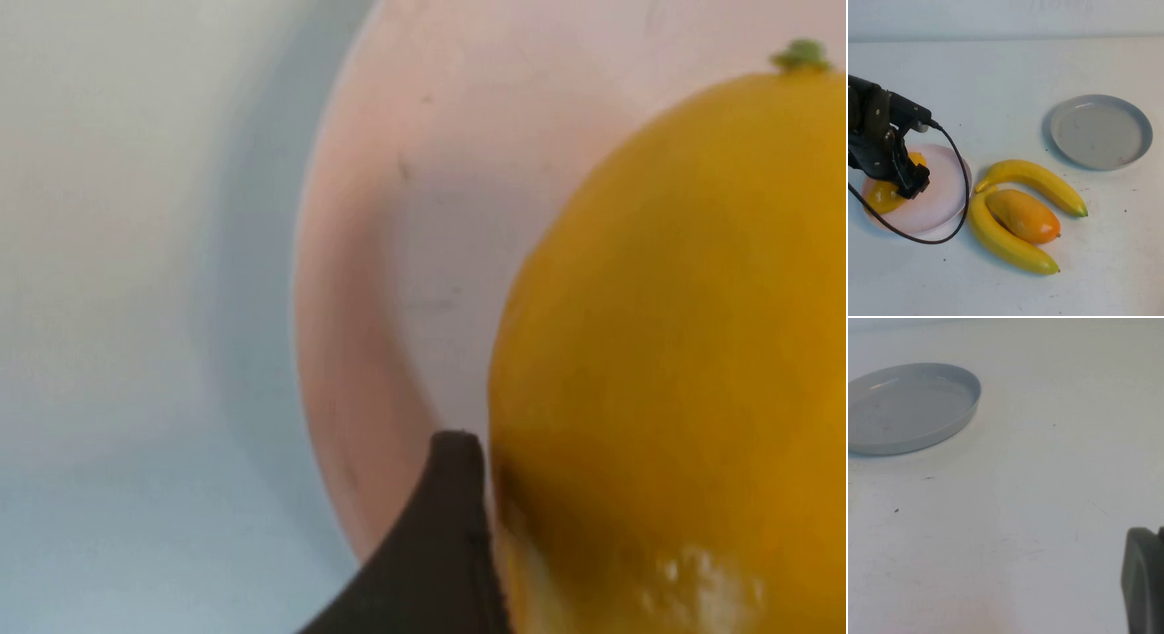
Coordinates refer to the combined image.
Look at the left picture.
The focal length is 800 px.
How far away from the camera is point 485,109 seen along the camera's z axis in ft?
0.499

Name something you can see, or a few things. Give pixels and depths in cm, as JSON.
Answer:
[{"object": "pink plate", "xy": [397, 264], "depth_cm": 15.9}]

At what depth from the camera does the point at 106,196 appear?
0.171 meters

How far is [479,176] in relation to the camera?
155 mm

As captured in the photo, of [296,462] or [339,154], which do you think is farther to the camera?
[296,462]

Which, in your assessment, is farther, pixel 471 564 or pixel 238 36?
pixel 238 36

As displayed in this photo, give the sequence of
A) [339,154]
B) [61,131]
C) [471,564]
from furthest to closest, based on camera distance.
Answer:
[61,131], [339,154], [471,564]

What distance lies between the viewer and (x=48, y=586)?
192mm

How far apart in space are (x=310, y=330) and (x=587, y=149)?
6.2cm

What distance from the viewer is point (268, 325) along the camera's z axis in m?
0.171

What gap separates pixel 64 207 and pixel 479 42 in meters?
0.094

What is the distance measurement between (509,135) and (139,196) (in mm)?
78

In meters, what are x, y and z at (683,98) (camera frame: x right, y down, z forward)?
(0.048, -0.043, 0.147)

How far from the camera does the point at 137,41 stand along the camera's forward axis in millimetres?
164

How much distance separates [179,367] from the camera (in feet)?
0.577

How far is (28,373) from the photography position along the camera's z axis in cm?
18.2

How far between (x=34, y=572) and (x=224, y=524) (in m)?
0.050

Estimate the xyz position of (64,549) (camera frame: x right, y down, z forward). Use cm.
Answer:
(-8.3, 5.0, 18.9)
